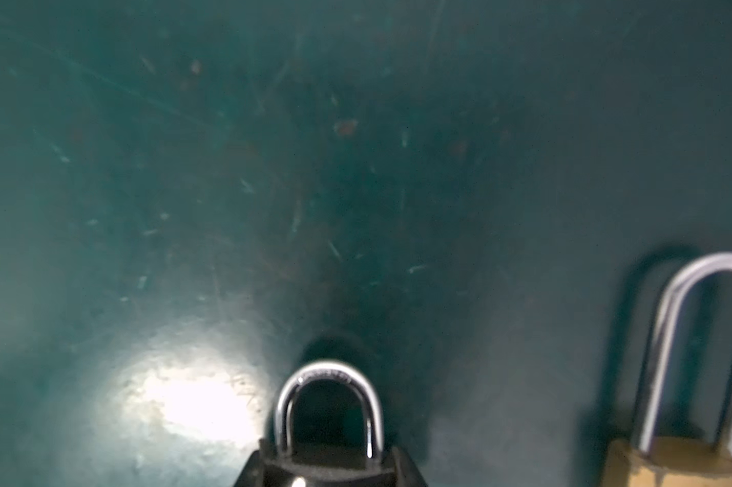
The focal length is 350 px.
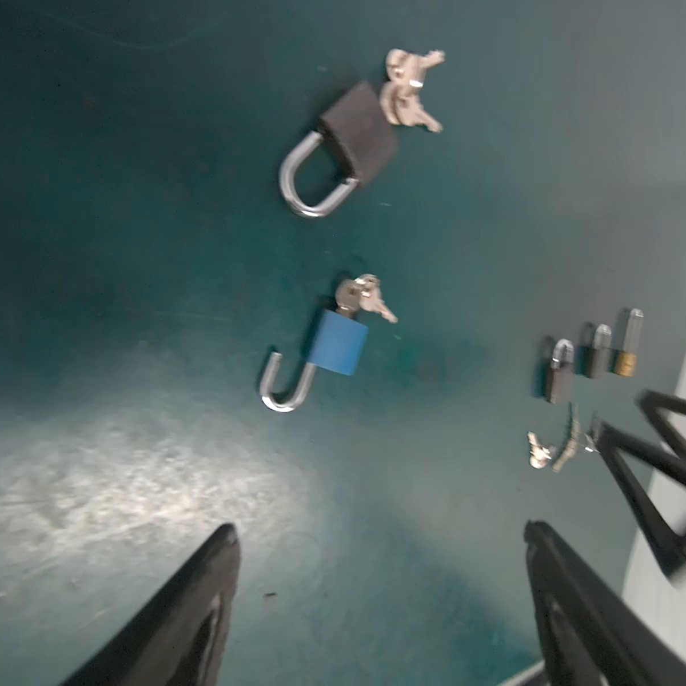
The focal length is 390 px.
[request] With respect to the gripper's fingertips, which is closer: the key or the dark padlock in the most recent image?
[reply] The key.
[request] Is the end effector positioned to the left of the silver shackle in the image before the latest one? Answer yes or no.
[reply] Yes.
